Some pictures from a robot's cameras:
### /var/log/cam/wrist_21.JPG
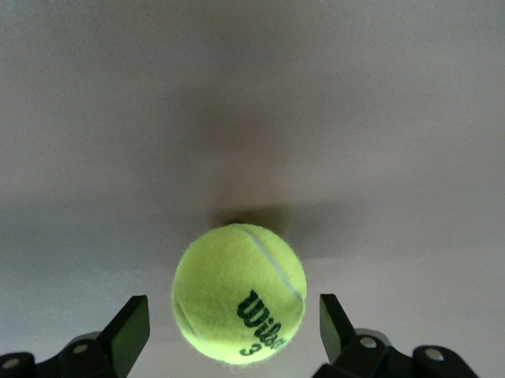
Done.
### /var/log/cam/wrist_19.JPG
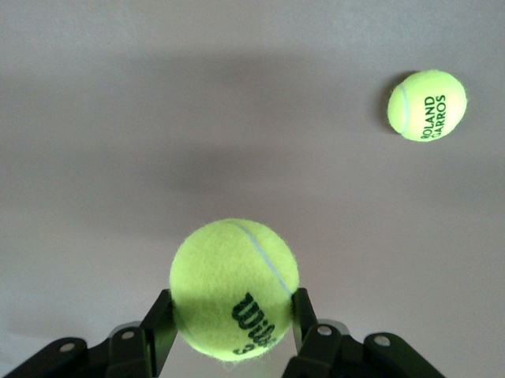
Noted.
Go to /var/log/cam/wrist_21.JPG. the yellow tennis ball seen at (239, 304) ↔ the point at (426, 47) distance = 12.9 cm
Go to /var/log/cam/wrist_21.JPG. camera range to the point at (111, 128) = 14.3 cm
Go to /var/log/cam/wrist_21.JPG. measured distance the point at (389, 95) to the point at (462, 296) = 16.2 cm
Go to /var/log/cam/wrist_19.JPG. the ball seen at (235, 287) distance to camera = 12.1 cm
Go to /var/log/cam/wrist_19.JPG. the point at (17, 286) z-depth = 58.2 cm
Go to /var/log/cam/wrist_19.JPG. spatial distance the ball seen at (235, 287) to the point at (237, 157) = 28.3 cm
